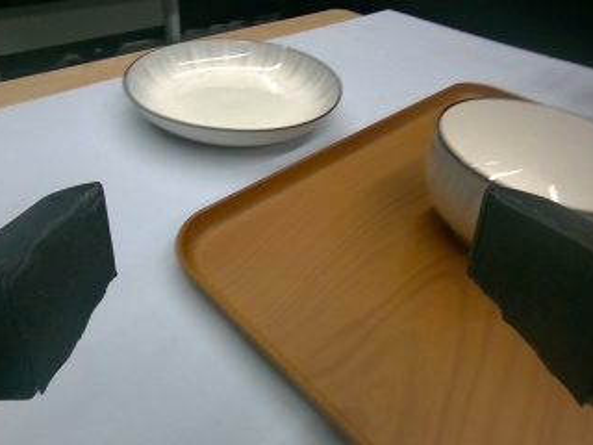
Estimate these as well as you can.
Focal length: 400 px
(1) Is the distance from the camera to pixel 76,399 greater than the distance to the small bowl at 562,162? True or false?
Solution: False
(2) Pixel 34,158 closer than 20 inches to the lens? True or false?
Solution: True
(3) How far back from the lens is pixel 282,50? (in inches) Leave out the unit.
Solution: 15.7
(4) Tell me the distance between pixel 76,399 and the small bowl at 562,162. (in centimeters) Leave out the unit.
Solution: 27.2
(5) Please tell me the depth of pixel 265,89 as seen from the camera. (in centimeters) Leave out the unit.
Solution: 38.5
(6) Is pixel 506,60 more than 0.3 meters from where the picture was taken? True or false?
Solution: True
